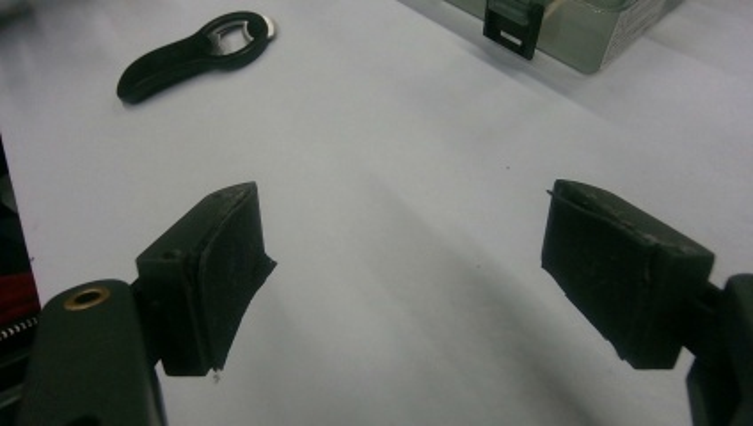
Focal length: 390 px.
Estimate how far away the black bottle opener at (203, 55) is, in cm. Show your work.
Actual span ≈ 9.6 cm
Edges: (121, 97), (270, 22)
Span in the image = √((270 − 121)² + (97 − 22)²) = 167 px
Depth = focal length × actual span / span in the image = 390 × 9.6 / 167 = 22.4 cm
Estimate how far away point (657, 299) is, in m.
0.07
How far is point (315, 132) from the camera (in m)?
0.18
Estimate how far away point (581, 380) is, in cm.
11.2
